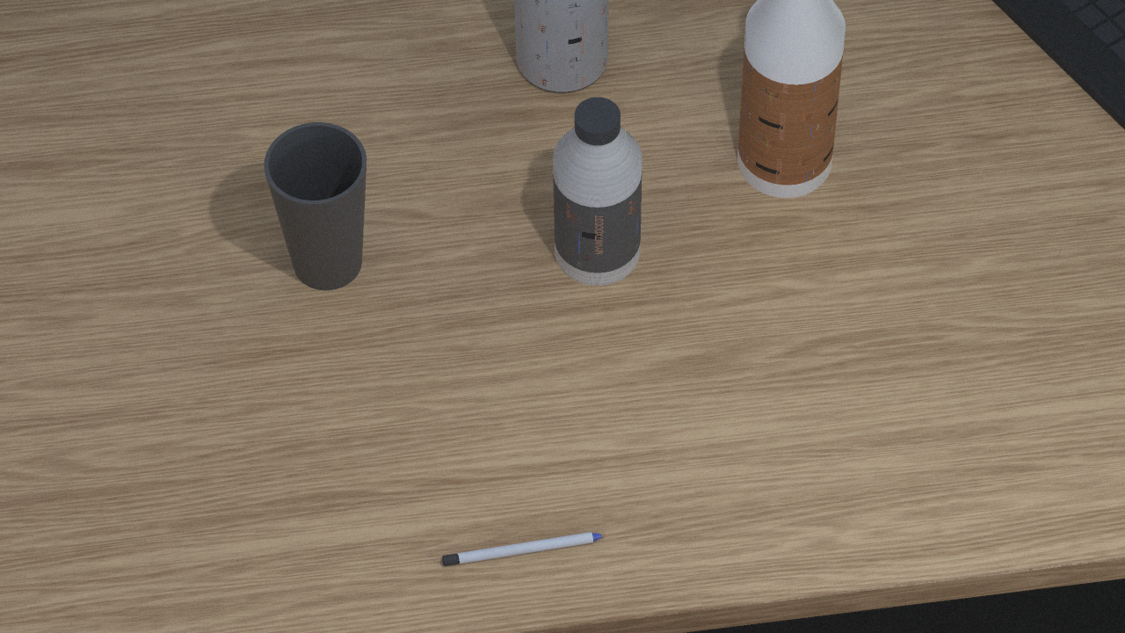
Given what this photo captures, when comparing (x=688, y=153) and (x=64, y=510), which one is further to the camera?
(x=688, y=153)

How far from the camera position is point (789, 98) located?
208.7cm

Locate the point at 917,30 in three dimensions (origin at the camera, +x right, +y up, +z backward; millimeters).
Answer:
(257, 207, -2262)

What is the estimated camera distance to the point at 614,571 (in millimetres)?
2011

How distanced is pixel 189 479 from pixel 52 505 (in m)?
0.091

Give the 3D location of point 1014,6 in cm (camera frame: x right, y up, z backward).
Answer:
(32.7, 22.4, -225.9)

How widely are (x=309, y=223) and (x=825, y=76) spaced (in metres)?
0.356

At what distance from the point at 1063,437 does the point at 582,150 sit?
0.370m

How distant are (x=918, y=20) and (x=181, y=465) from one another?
0.633m

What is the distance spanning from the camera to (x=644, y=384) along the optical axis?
2092 mm

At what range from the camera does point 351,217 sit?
6.796ft

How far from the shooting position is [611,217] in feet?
6.808

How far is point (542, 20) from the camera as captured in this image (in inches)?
85.27

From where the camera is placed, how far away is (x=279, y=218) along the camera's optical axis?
208.7 cm

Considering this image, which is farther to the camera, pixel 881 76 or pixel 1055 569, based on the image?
pixel 881 76

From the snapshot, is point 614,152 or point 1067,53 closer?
point 614,152

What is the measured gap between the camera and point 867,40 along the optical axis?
7.407 feet
